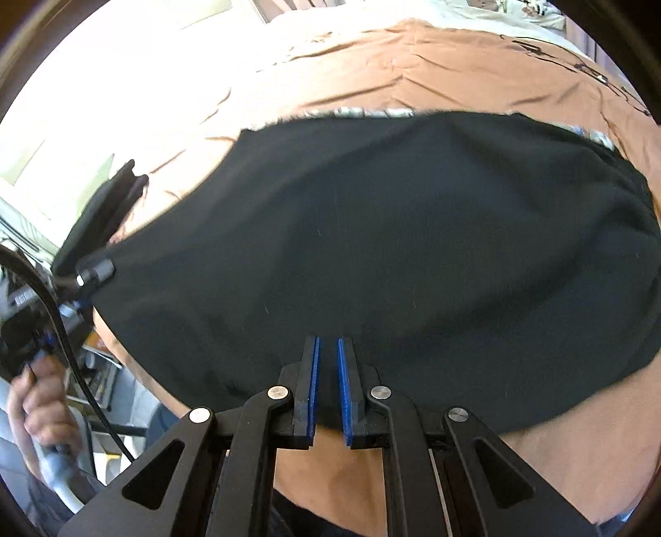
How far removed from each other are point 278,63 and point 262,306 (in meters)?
0.637

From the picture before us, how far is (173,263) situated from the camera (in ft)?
0.711

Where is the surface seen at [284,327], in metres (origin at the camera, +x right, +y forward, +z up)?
(-0.027, 0.157, -0.030)

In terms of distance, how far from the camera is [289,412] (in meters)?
0.071

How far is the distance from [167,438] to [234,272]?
0.148 meters

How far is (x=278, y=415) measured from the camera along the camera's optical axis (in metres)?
0.070

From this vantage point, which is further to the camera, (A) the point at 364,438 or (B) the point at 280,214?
(B) the point at 280,214

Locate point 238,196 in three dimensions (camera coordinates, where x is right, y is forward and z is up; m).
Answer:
(-0.086, 0.236, 0.080)

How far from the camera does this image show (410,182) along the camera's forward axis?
0.179 meters

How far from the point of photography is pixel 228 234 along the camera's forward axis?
8.37 inches

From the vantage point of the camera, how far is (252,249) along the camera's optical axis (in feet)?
0.633

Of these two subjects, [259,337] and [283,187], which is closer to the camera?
[259,337]

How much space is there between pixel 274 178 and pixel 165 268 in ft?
0.445

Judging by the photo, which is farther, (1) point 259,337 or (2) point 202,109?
(2) point 202,109

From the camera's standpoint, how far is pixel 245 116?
0.366 meters

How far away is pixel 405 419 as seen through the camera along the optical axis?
0.208 feet
